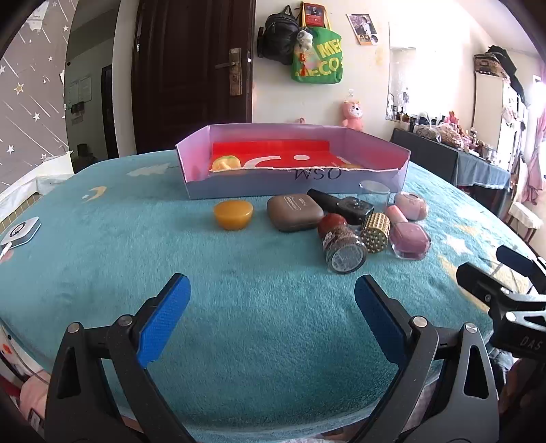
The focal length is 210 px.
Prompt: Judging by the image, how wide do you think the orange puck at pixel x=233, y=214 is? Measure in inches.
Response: 1.4

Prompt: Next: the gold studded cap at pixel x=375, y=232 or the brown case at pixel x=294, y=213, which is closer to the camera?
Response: gold studded cap

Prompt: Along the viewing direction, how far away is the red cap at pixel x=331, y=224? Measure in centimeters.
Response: 16.4

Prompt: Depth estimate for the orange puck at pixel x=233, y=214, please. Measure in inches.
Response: 7.3

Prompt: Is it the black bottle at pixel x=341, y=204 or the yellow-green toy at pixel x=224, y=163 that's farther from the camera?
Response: yellow-green toy

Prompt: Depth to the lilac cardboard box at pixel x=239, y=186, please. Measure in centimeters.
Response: 23.6

